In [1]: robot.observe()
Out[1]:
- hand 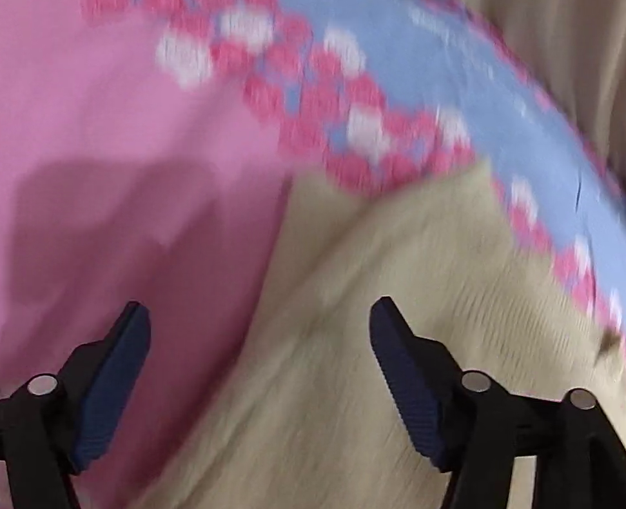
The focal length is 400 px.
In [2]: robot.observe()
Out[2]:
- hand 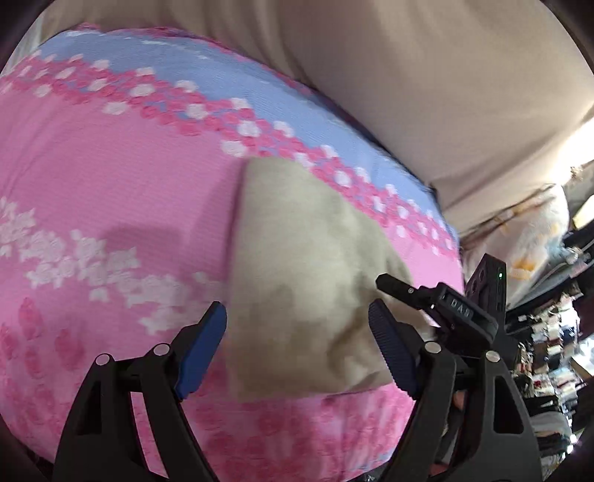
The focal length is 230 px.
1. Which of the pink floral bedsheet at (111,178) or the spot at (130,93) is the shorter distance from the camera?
The pink floral bedsheet at (111,178)
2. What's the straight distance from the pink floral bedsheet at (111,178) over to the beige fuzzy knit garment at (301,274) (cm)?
Around 23.1 cm
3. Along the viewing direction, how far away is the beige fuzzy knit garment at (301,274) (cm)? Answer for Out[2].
Around 21.1 cm
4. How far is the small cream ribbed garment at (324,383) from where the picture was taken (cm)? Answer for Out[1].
Around 17.2 cm
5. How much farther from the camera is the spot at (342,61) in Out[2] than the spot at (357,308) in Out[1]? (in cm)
16.9 cm
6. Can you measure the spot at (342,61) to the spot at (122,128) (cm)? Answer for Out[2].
Around 42.1 cm
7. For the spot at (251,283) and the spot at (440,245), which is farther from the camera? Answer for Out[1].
The spot at (440,245)
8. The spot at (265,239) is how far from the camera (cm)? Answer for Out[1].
Around 18.8 cm
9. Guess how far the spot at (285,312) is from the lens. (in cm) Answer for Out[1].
Around 17.5 cm
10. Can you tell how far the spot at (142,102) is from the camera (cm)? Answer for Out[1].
Around 18.1 cm
